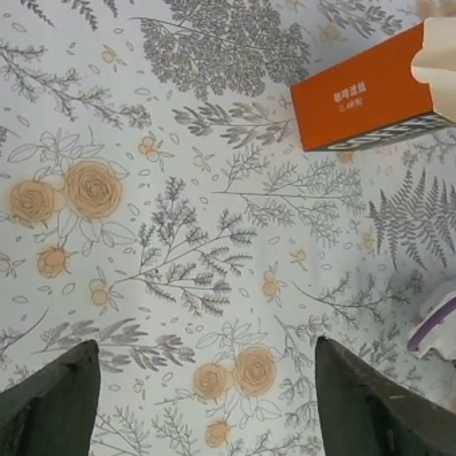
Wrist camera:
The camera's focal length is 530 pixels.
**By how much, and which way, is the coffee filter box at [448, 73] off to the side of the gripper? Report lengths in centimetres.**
15.4 centimetres right, more or less.

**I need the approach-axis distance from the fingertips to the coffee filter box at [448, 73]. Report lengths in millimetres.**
It's 239 millimetres.

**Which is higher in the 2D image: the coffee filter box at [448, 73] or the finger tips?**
In the 2D image, the coffee filter box at [448, 73] appears higher than the finger tips.

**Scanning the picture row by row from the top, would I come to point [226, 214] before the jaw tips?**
Yes.

